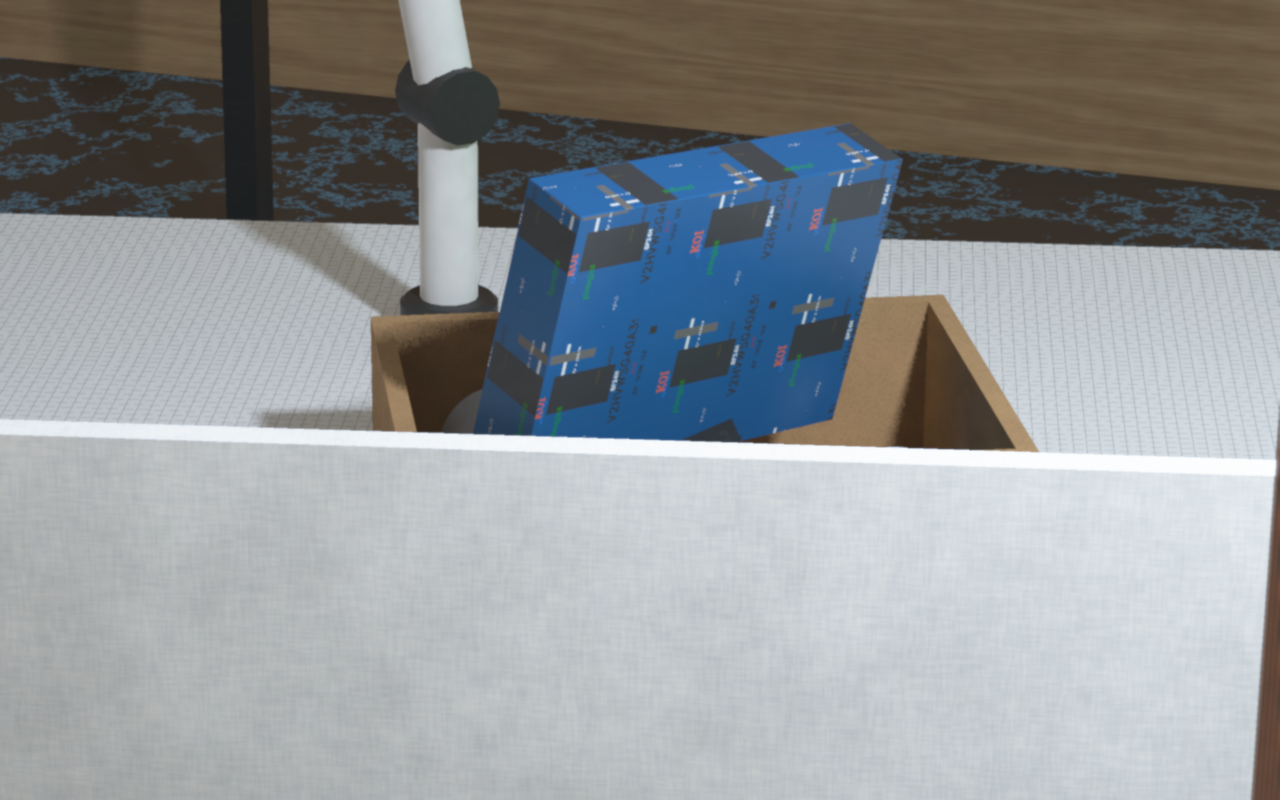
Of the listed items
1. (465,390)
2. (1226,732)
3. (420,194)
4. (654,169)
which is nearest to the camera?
(1226,732)

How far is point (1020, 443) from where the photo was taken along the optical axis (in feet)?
8.32

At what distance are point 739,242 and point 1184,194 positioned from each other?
305.5 cm

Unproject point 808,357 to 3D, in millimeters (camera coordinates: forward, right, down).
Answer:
(2646, 111, -28)

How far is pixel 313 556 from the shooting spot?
2051mm

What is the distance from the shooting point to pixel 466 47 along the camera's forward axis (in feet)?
9.69

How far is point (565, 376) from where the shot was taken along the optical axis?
8.193ft

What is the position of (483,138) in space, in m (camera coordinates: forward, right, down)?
(5.720, -0.223, -0.373)

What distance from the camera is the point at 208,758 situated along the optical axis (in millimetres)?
2097

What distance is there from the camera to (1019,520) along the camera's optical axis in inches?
79.45

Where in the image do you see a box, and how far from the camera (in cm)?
[689,290], 253.2 cm

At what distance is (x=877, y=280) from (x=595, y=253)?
752mm

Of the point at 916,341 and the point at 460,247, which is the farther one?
the point at 460,247

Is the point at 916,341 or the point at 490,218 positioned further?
the point at 490,218

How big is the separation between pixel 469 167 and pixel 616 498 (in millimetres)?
986

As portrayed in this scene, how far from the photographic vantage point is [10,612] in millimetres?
2074

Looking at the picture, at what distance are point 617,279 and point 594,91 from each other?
10.948 feet

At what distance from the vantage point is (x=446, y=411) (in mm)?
2761
